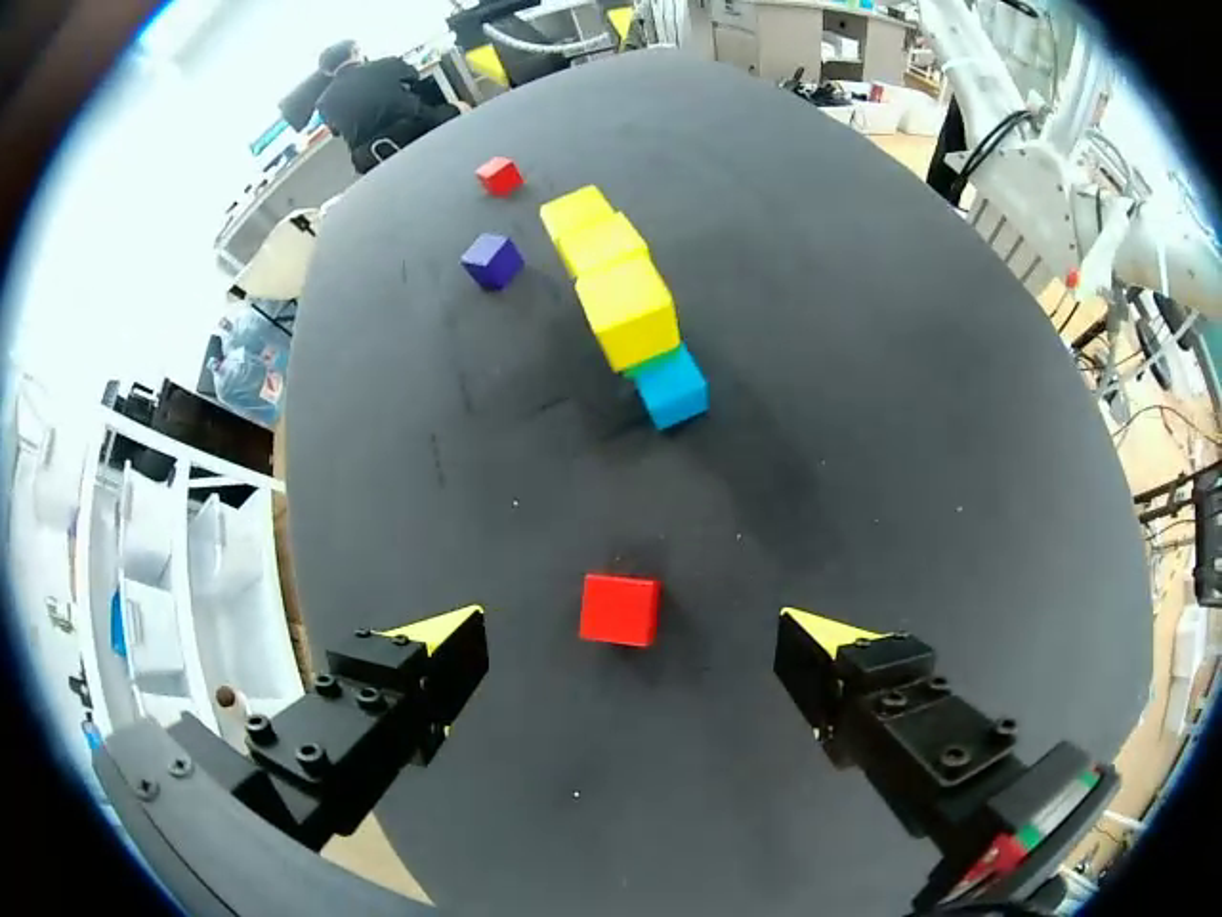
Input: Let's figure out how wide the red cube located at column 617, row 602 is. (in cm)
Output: approx. 3.3 centimeters
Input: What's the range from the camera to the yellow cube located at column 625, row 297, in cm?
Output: approx. 14.0 centimeters
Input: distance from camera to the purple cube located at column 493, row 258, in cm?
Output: approx. 24.8 centimeters
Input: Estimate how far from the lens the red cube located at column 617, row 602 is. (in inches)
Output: approx. 6.6 inches
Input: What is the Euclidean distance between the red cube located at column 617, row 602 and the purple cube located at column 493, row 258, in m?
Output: approx. 0.241 meters
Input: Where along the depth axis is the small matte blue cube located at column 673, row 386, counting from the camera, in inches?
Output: approx. 7.5 inches
